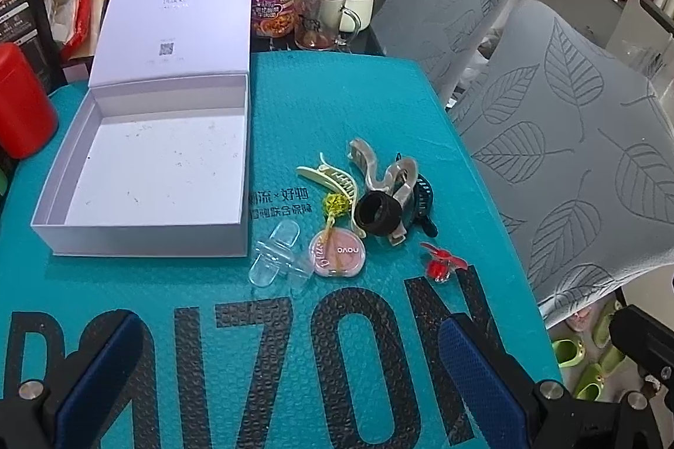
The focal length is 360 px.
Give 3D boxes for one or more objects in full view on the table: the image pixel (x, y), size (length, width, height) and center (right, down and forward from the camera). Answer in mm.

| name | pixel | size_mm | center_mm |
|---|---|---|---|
| small red clip | [442, 264] | [47, 29, 23] | [108, 41, 354] |

